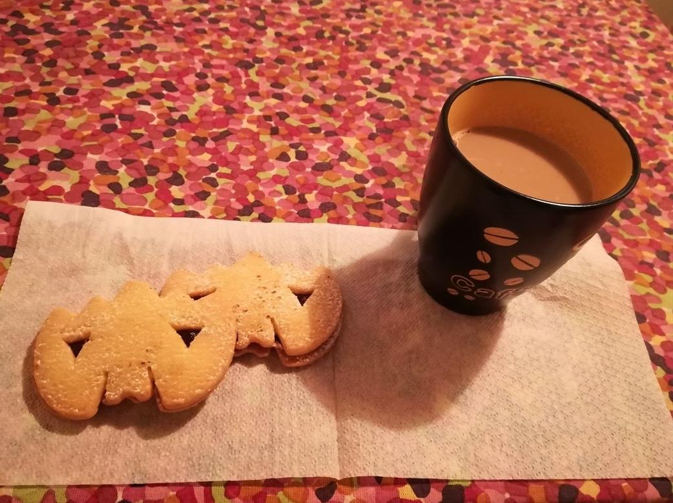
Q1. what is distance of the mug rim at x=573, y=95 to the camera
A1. 31.2 centimetres

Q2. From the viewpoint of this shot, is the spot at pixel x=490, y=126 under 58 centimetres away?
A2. yep

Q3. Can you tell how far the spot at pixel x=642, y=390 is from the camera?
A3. 31.9 centimetres

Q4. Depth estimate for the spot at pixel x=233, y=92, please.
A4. 42.4 centimetres

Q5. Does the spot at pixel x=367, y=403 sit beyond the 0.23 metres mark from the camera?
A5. yep

